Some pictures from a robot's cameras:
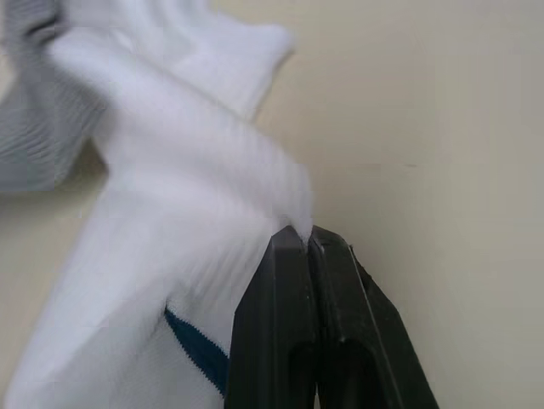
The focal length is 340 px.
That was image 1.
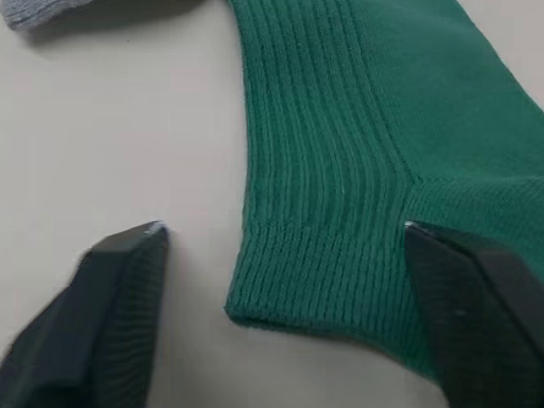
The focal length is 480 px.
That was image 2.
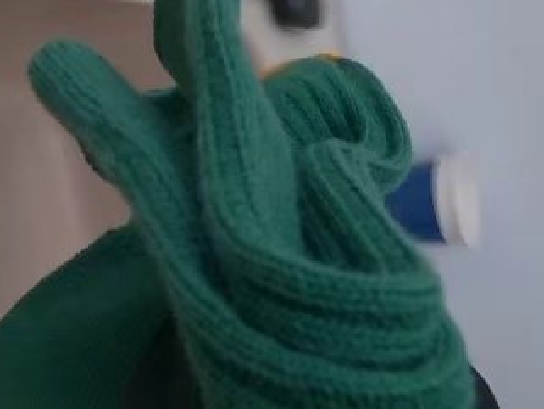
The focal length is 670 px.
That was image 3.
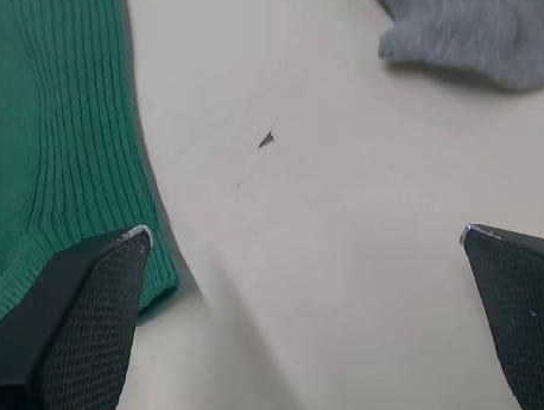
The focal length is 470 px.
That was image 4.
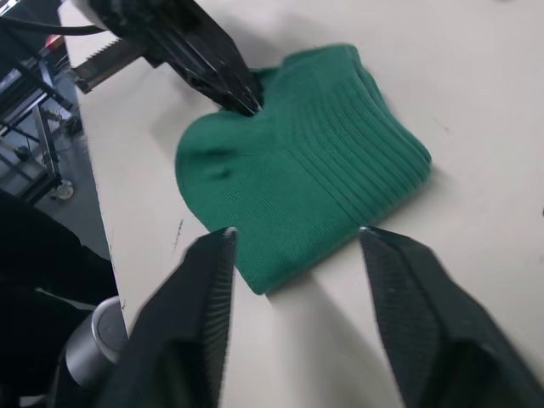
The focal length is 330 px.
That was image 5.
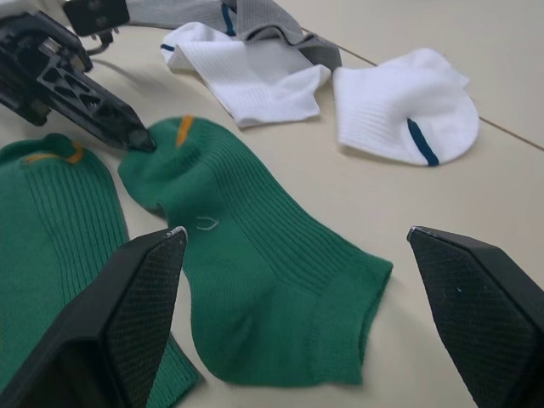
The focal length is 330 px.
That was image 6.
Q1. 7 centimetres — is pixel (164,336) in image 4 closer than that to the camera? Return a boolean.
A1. false

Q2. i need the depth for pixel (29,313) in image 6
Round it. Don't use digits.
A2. sixteen centimetres

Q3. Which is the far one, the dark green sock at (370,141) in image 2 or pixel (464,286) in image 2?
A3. the dark green sock at (370,141) in image 2

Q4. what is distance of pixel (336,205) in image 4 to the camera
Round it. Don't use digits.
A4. fifteen centimetres

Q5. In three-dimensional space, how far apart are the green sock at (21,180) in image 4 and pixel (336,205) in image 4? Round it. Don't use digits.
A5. eleven centimetres

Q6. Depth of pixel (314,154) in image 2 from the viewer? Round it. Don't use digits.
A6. eleven centimetres

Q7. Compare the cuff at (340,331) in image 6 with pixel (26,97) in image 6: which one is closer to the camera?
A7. the cuff at (340,331) in image 6

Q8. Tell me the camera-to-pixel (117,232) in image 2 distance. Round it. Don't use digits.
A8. ten centimetres

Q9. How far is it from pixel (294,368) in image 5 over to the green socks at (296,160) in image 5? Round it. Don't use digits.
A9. eight centimetres

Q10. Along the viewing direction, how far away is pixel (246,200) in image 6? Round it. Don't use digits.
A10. twenty centimetres

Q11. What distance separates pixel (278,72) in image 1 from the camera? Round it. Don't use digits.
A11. thirteen centimetres

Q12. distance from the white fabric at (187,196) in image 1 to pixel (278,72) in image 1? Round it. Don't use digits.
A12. seven centimetres

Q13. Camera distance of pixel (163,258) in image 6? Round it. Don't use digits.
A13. eight centimetres

